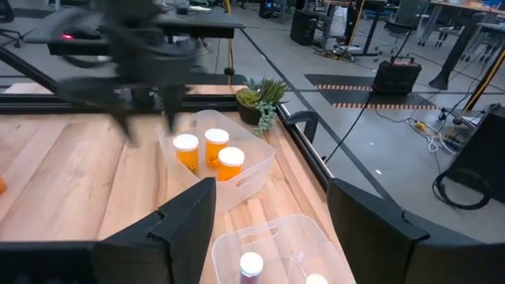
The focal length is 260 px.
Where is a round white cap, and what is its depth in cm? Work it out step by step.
Pixel: (251, 259)
Edge pixels: (240, 264), (263, 264)
Size in pixels = 263 - 240 = 23 px
True size ~ 2.6 cm
Distance from the camera = focal length * true size / size in pixels = 260 * 2.6 / 23 = 29.4 cm
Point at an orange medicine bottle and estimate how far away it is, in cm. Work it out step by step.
Pixel: (216, 135)
Edge pixels: (216, 128), (216, 167)
Size in pixels = 167 - 128 = 39 px
True size ~ 7.6 cm
Distance from the camera = focal length * true size / size in pixels = 260 * 7.6 / 39 = 50.7 cm
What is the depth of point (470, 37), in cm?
323.8
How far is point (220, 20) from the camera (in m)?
1.074
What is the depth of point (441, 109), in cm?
283.6
